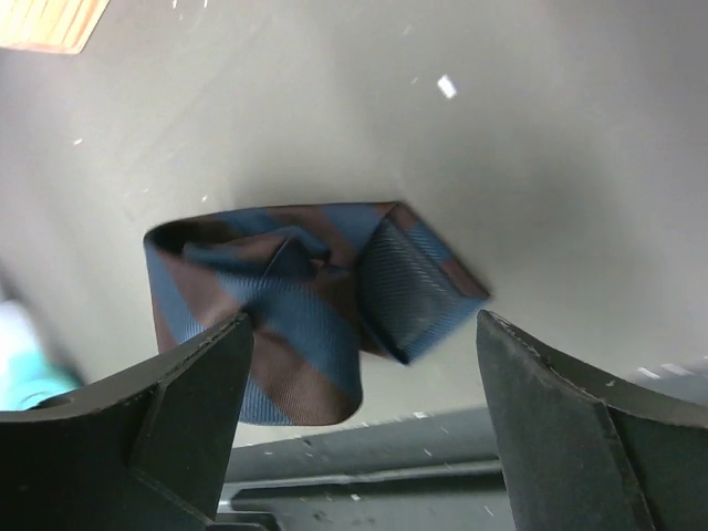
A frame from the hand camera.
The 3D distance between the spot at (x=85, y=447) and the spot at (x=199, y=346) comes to 4.8 centimeters.
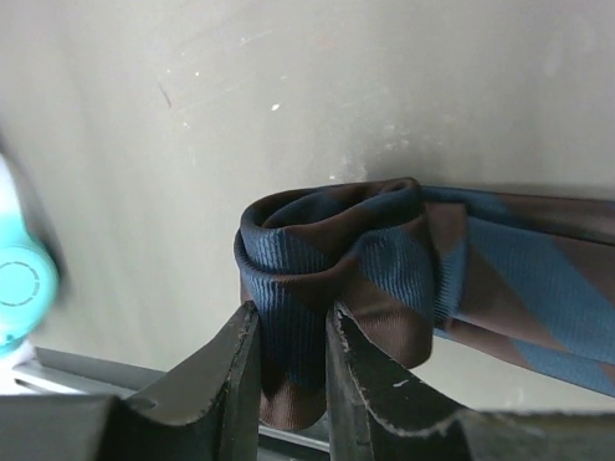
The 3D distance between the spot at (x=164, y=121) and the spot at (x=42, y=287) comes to 19.4 centimeters.
